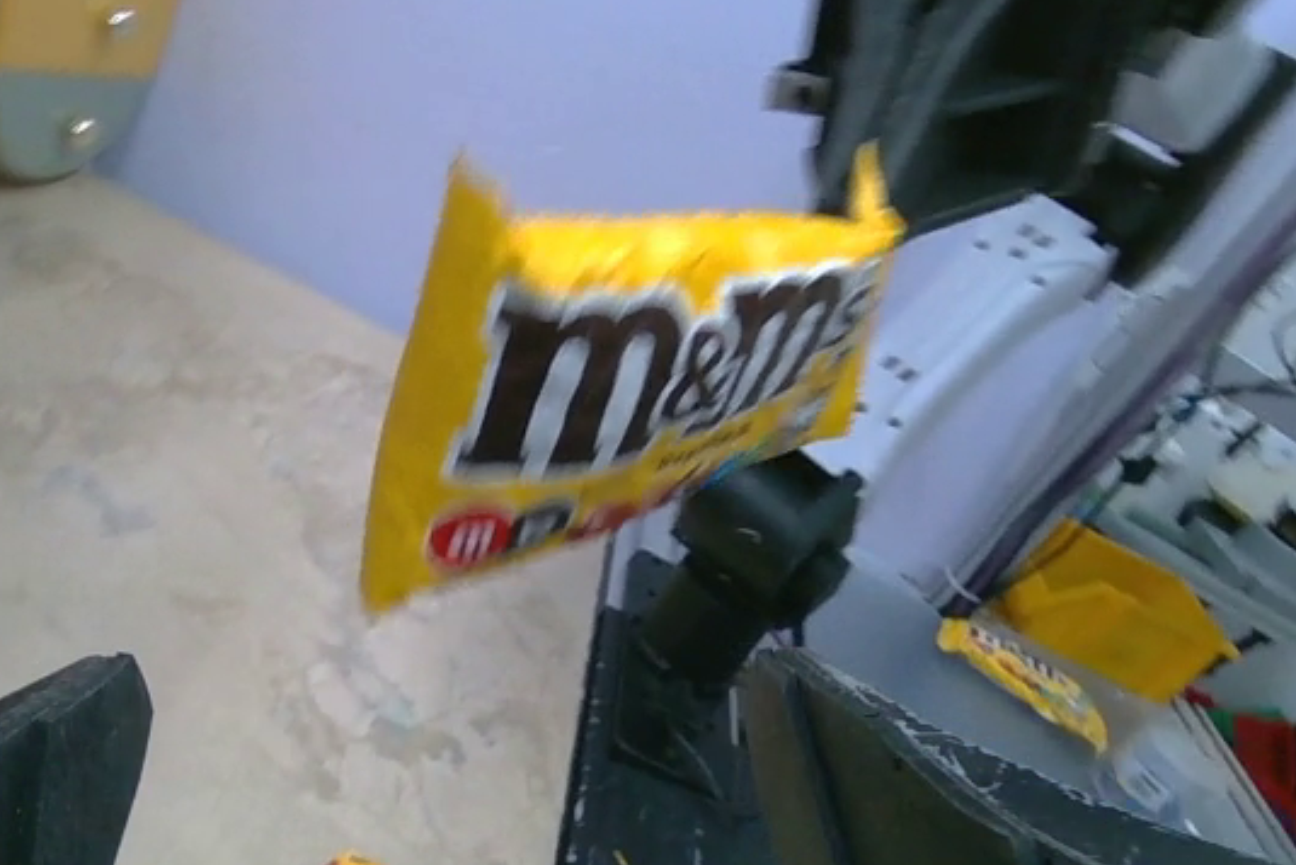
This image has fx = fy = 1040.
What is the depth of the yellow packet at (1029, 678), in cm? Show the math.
Physical size: about 14.0 cm
Edges: (947, 621), (1108, 732)
Size in the image = sqrt((1108 - 947)^2 + (732 - 621)^2) = 196 px
Depth = focal length * physical size / size in the image = 1040 * 14.0 / 196 = 74.3 cm
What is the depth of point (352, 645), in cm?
50.6
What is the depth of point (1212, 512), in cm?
136.8
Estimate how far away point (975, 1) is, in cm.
19.4
